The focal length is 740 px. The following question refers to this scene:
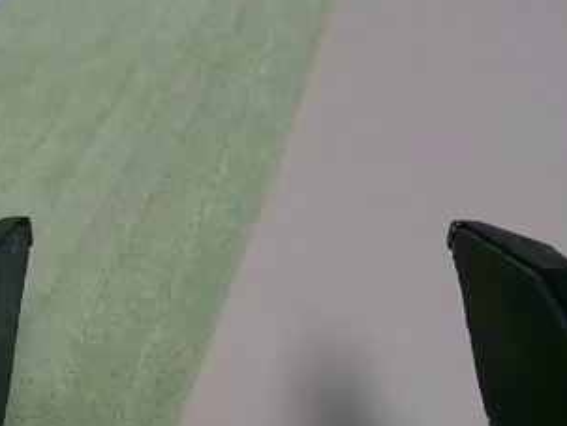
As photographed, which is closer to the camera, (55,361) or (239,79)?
(55,361)

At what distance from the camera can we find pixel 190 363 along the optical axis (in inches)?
6.98

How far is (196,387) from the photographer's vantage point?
17.4 centimetres

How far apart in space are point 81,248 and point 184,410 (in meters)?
0.05

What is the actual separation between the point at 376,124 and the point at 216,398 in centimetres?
10.7

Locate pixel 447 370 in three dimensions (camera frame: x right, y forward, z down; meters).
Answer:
(0.038, 0.186, 0.037)

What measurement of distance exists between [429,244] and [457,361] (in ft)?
0.12

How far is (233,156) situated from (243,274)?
0.04 meters

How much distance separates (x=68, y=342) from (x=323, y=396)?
0.198 feet

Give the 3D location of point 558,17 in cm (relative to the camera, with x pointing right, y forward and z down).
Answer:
(10.1, 29.0, -7.3)

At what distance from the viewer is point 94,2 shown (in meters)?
0.26

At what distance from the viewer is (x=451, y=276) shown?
205mm

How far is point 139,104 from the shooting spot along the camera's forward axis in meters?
0.22

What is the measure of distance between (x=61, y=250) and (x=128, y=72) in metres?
0.07

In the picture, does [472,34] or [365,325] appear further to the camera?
[472,34]

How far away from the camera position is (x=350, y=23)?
276 millimetres

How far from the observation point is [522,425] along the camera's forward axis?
0.10 meters

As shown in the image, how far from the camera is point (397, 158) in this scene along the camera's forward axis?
0.23 metres

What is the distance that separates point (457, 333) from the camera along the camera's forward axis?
19.4 cm

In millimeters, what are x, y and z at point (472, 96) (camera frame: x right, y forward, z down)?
(61, 255, -39)
